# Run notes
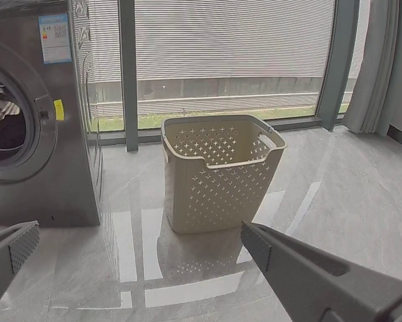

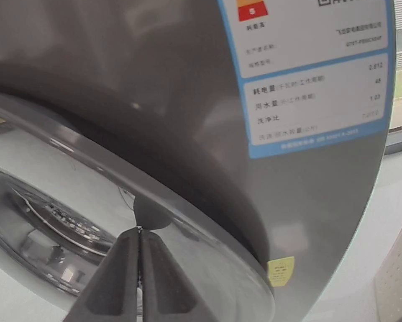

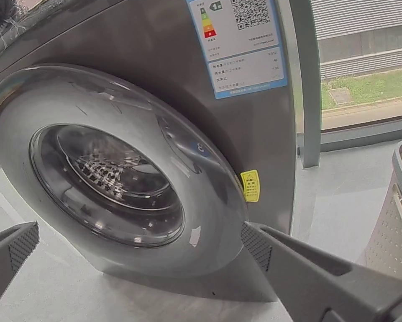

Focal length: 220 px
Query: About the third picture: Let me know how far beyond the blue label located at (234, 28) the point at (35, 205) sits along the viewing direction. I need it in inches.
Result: 9.3 inches
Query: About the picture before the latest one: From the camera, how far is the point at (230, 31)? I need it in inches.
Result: 2.7 inches
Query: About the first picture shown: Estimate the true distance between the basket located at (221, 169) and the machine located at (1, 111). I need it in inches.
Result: 25.3 inches
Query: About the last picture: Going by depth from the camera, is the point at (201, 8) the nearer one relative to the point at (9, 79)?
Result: Yes
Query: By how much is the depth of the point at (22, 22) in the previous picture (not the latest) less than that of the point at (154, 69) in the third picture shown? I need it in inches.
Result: 5.1 inches
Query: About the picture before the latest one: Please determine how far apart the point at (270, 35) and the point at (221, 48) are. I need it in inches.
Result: 0.7 inches
